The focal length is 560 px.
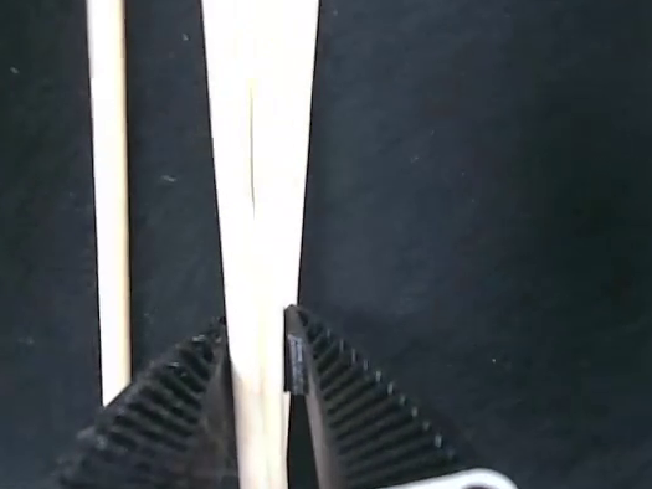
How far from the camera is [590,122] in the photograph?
11.7 centimetres

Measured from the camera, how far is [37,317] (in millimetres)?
119

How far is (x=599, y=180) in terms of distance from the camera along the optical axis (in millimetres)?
121

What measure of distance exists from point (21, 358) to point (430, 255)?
92 millimetres

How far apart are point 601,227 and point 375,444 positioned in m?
0.07

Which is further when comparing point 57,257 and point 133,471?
point 57,257

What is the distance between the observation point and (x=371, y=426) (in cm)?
9.4

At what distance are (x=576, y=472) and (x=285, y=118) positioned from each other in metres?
0.12

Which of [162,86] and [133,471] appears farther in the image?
[162,86]

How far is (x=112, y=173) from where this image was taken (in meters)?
0.11

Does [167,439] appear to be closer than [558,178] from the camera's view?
Yes

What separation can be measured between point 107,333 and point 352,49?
7.7cm

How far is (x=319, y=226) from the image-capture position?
0.386ft

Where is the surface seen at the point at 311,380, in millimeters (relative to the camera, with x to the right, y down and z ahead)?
(-3, 26, 107)

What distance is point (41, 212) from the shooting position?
0.367 feet

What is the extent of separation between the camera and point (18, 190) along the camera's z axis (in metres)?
0.11

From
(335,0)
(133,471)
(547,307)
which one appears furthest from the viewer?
(547,307)

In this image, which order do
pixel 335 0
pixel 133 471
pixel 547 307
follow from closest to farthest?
pixel 133 471 < pixel 335 0 < pixel 547 307

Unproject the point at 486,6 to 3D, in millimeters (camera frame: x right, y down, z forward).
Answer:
(30, -45, 108)

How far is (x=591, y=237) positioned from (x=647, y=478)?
74mm

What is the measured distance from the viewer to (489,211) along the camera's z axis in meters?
0.12

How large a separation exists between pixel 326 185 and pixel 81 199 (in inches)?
1.94

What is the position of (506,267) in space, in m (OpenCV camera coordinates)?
(0.039, 0.005, 0.125)
